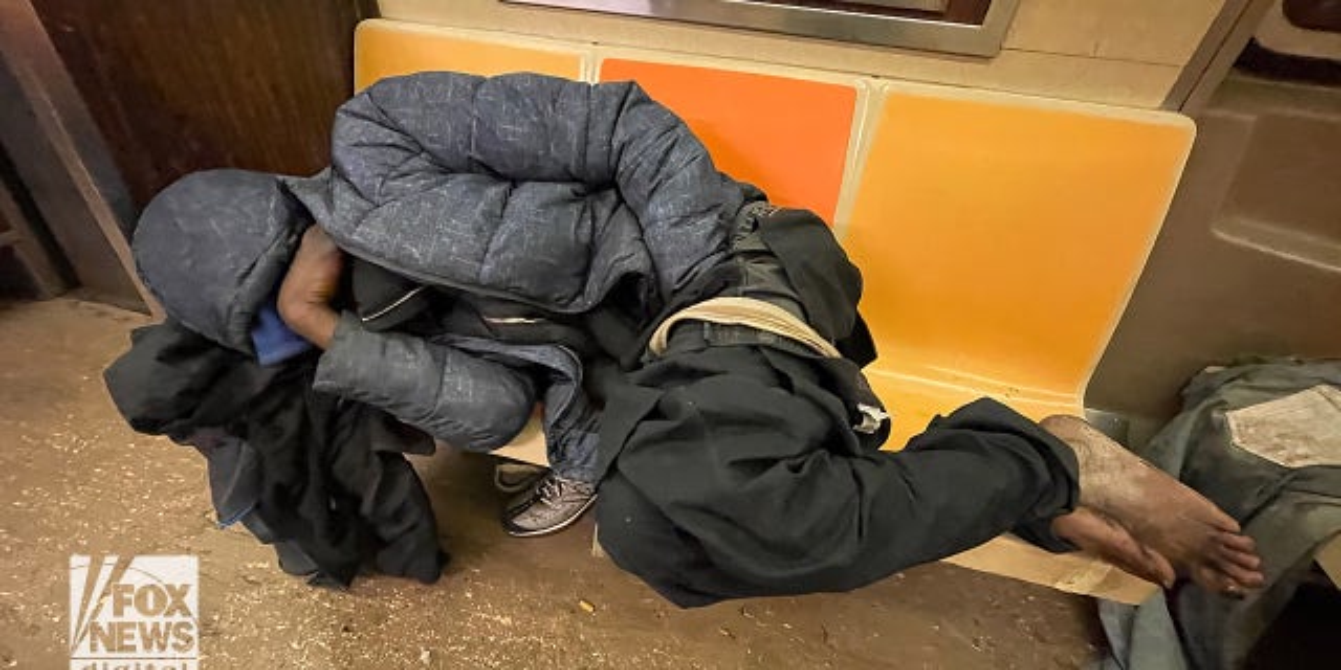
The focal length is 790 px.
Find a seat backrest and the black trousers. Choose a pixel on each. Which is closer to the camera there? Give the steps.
Seat backrest: pixel (908, 202), depth ~ 118.3 cm
Black trousers: pixel (803, 476), depth ~ 82.4 cm
Compare the depths: 82.4 < 118.3
Closer to the camera: black trousers
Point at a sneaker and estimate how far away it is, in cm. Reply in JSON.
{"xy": [547, 507], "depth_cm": 138.8}
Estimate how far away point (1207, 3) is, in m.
1.006
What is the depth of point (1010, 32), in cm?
109.5
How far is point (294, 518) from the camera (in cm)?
114.5
